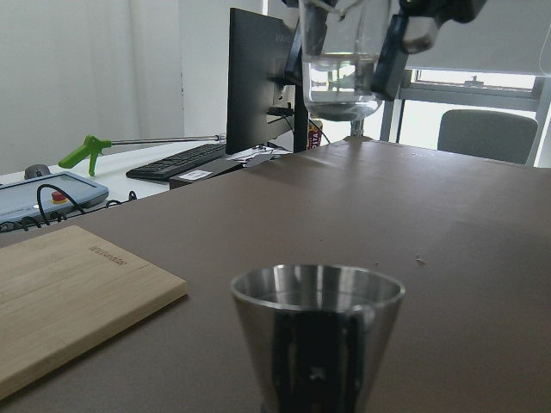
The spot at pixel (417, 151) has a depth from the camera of 121 cm.
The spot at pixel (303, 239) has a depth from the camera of 60 cm.
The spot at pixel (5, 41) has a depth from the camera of 214 cm.
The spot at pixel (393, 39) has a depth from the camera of 20 cm.
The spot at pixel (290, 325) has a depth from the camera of 13 cm.
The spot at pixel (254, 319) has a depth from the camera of 13 cm.
